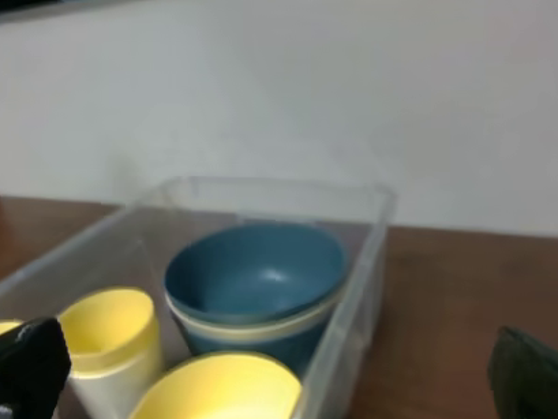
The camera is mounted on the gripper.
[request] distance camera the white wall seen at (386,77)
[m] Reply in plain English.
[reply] 0.59 m from the camera.
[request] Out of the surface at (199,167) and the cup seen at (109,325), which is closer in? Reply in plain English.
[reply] That would be the cup seen at (109,325).
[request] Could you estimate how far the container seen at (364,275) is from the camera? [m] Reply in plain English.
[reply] Somewhere near 0.31 m.
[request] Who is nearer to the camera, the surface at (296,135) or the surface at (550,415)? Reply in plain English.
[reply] The surface at (550,415) is in front.
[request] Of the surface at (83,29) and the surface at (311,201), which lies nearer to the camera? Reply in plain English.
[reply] Should be the surface at (311,201).
